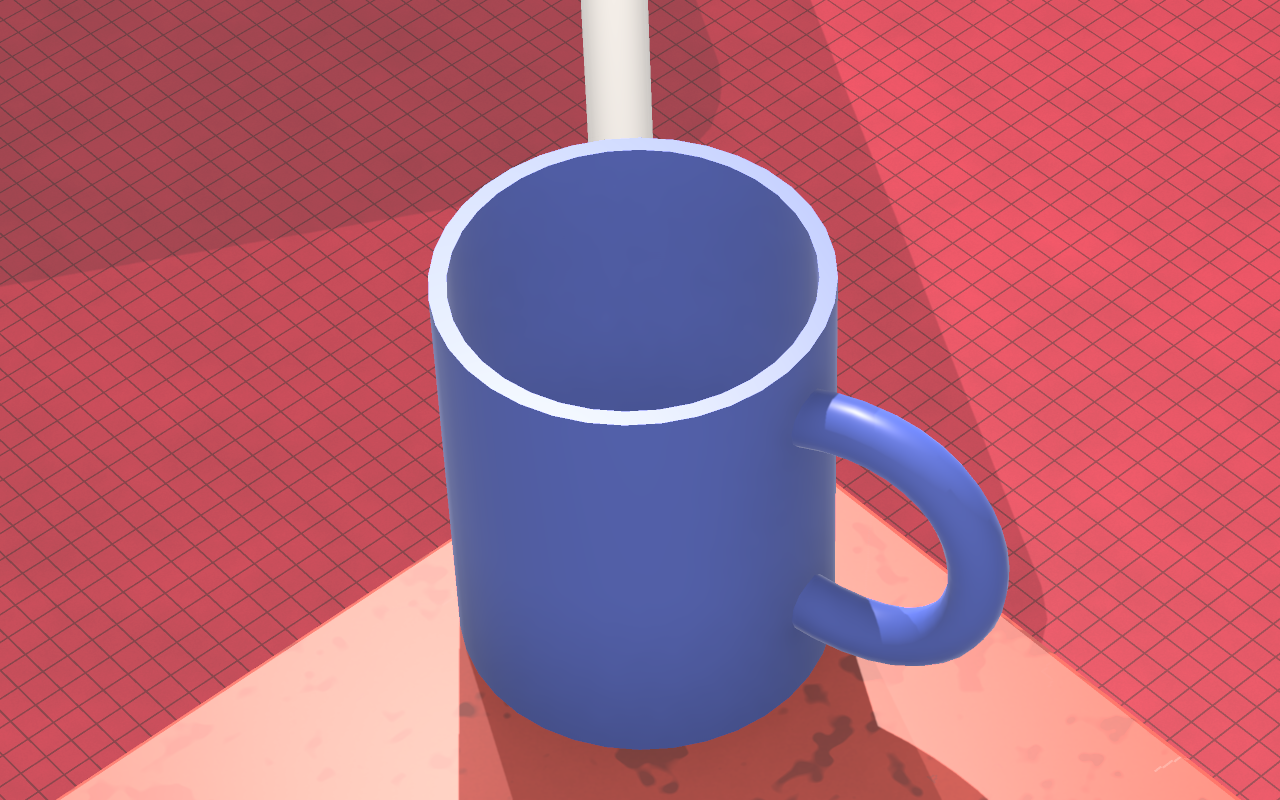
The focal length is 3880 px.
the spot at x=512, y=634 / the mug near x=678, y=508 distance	4.9 centimeters
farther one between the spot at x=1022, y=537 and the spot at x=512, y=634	the spot at x=1022, y=537
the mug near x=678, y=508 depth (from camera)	61.9 centimeters
